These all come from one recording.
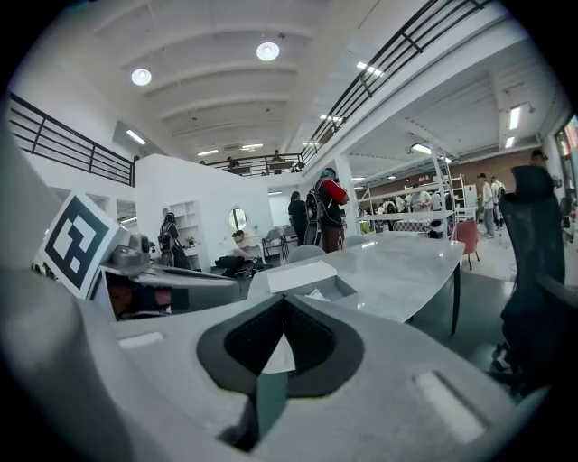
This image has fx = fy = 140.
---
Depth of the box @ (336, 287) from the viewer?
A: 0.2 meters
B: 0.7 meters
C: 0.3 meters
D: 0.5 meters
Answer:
D
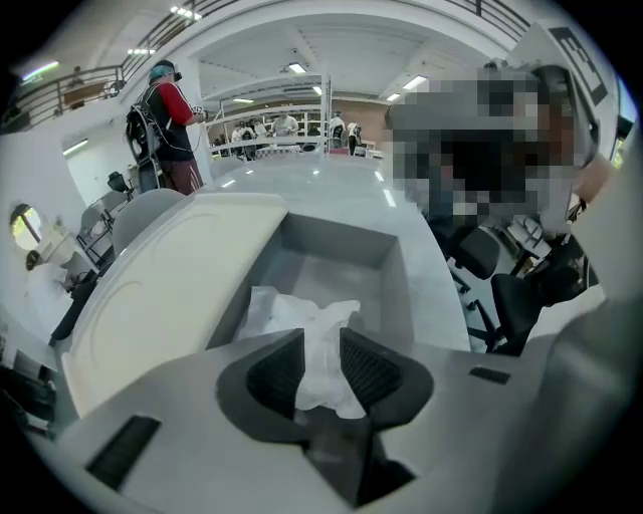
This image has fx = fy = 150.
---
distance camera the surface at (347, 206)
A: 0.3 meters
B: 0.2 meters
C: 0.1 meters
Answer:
A
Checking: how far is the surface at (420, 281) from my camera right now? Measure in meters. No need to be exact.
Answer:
0.2 meters
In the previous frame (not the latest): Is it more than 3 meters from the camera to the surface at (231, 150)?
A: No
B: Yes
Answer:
B
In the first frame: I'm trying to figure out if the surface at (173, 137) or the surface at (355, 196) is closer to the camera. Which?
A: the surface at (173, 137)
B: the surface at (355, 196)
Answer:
B
